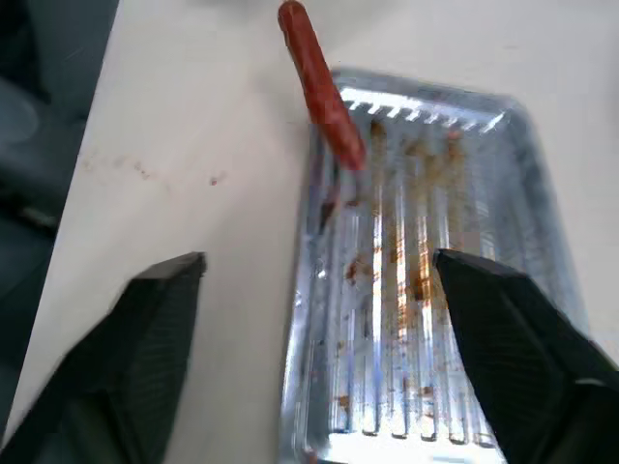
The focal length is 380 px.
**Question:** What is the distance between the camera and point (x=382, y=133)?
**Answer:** Roughly 23 centimetres from the viewpoint.

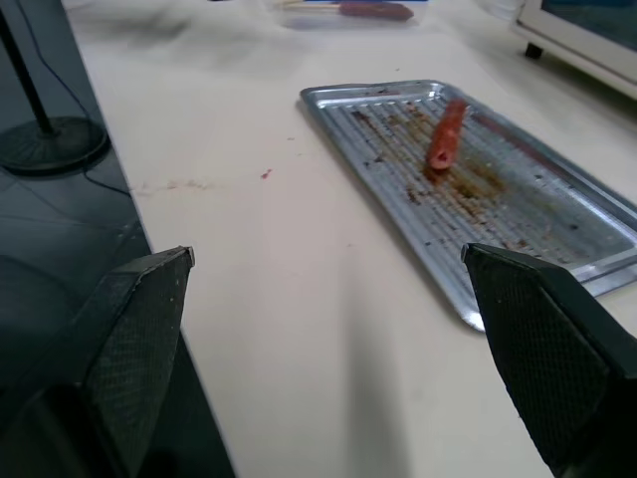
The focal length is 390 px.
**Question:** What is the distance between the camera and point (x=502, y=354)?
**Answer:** Roughly 8 centimetres from the viewpoint.

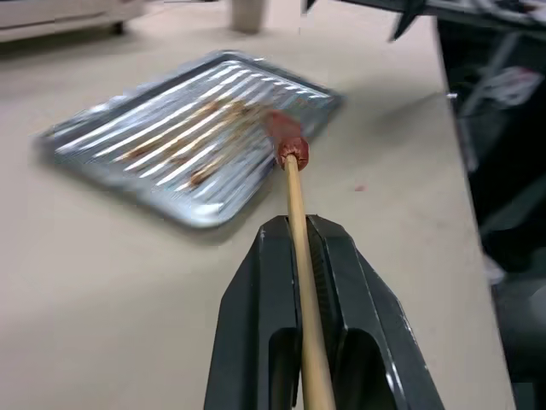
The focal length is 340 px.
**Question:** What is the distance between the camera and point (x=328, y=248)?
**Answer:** Roughly 7 centimetres from the viewpoint.

